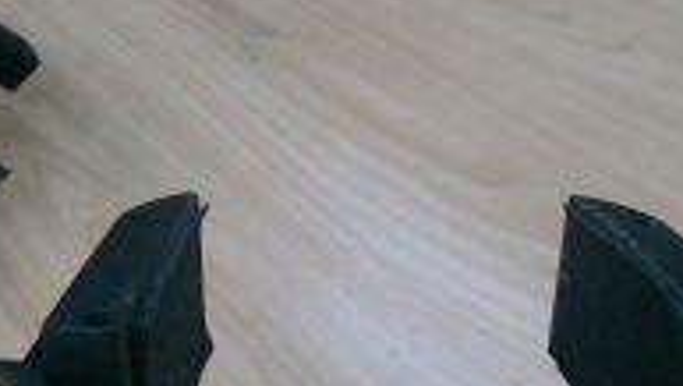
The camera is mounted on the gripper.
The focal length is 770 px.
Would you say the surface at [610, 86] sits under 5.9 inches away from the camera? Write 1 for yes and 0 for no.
0
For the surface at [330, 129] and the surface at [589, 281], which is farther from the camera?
the surface at [330, 129]
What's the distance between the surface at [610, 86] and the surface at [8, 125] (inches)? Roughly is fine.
roughly 10 inches
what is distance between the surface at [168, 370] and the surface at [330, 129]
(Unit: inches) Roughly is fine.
roughly 10 inches
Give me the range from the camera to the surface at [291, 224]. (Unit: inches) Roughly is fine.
roughly 11 inches
